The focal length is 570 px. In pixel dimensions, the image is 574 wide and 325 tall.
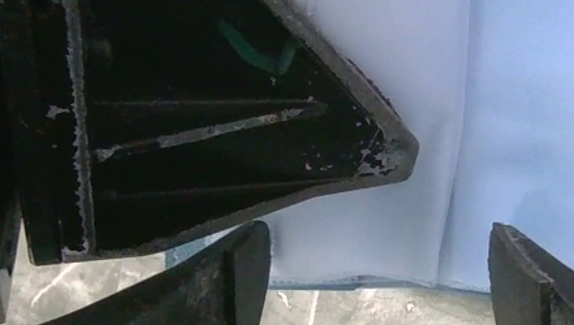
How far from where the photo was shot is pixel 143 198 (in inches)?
4.52

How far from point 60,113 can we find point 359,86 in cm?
5.8

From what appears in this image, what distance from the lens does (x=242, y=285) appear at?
0.425ft

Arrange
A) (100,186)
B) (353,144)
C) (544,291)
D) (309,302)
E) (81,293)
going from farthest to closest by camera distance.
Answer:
(81,293) → (309,302) → (353,144) → (100,186) → (544,291)

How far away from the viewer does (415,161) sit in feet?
0.49

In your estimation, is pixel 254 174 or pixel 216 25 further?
pixel 254 174

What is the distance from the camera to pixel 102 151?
0.344 feet

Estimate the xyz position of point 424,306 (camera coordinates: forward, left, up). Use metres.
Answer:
(0.175, -0.044, -0.046)

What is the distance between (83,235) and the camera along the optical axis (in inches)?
4.23

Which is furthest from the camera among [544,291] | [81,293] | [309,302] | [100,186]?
[81,293]

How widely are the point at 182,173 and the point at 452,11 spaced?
0.08 metres

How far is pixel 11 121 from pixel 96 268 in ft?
0.52

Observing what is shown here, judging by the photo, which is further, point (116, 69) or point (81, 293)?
point (81, 293)

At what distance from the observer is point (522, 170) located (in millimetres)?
148

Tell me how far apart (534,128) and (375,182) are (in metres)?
0.05

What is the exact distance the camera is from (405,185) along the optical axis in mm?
153

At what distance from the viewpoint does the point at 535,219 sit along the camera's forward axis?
5.75 inches

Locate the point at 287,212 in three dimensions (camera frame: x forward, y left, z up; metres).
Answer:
(0.152, -0.001, -0.013)

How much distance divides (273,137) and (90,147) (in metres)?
0.04

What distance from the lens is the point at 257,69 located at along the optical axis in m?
0.11

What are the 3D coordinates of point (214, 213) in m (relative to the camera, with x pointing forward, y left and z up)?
(0.121, 0.014, -0.011)

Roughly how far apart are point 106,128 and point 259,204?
0.118 feet

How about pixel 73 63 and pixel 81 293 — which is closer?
pixel 73 63
